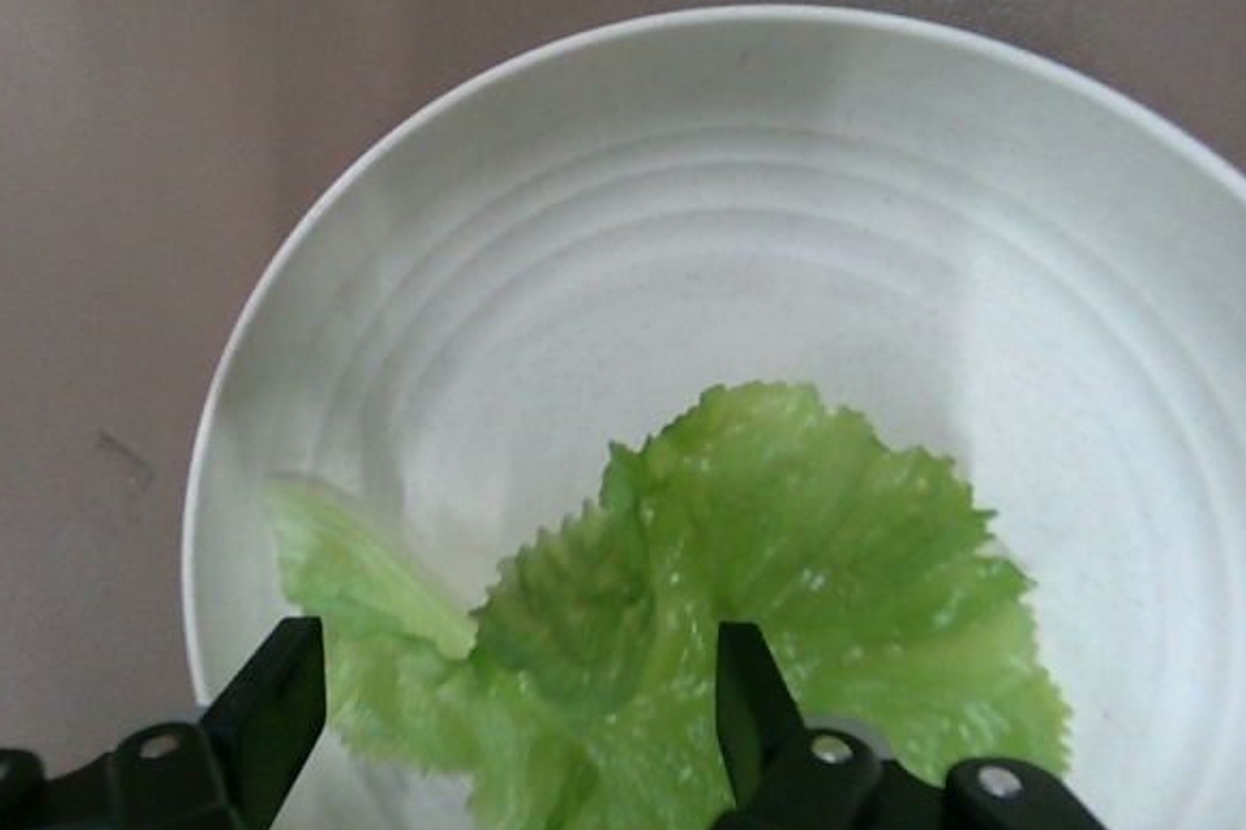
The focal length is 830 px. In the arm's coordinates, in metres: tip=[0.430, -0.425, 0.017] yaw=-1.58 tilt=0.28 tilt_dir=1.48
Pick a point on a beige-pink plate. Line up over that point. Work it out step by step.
Beige-pink plate: at (738, 166)
Spot straight below the gripper: (518, 681)
Gap right in the picture ≈ 0.042 m
Gap up in the picture ≈ 0.100 m
Picture right, in the arm's axes = (cos(yaw), sin(yaw)) = (cos(-1.58), sin(-1.58)) = (-0.009, -1.000)
Picture up, in the arm's axes = (-sin(yaw), cos(yaw)) = (1.000, -0.009)
Move = gap right * picture right + gap up * picture up = 0.042 * (-0.009, -1.000) + 0.100 * (1.000, -0.009) = (0.100, -0.043) m
Target = tip + move = (0.430, -0.425) + (0.100, -0.043) = (0.530, -0.468) m
Distance to move = sqrt(0.100^2 + (-0.043)^2) = 0.109 m
Lined up before the move (within 0.02 m)? 0.109 >= 0.02, so no
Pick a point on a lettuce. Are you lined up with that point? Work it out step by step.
Lettuce: at (779, 571)
Spot straight below the gripper: (518, 681)
Gap right in the picture ≈ 0.050 m
Gap up in the picture ≈ 0.024 m
Picture right, in the arm's axes = (cos(yaw), sin(yaw)) = (cos(-1.58), sin(-1.58)) = (-0.009, -1.000)
Picture up, in the arm's axes = (-sin(yaw), cos(yaw)) = (1.000, -0.009)
Move = gap right * picture right + gap up * picture up = 0.050 * (-0.009, -1.000) + 0.024 * (1.000, -0.009) = (0.024, -0.050) m
Target = tip + move = (0.430, -0.425) + (0.024, -0.050) = (0.454, -0.475) m
Distance to move = sqrt(0.024^2 + (-0.050)^2) = 0.055 m
Lined up (within 0.02 m)? 0.055 >= 0.02, so no
